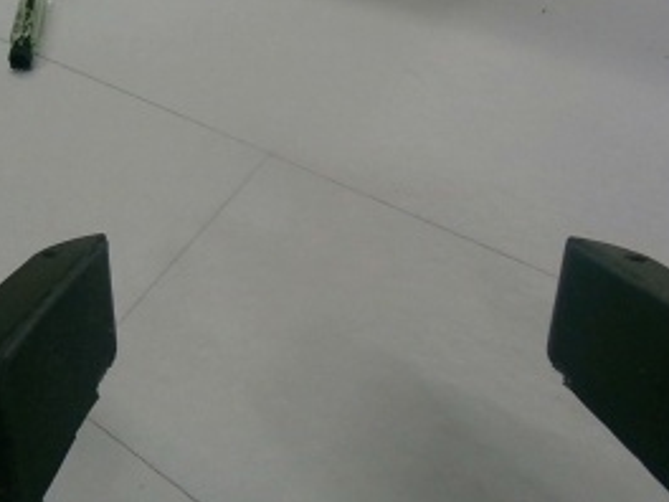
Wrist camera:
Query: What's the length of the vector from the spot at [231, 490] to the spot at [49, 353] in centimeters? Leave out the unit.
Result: 6.4
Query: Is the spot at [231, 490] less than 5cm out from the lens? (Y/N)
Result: N.
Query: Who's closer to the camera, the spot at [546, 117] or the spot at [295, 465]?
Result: spot at [295, 465]
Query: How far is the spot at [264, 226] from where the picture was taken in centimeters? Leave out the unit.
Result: 15.8
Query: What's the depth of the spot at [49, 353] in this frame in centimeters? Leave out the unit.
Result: 7.0
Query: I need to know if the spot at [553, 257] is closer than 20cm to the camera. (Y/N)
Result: Y.
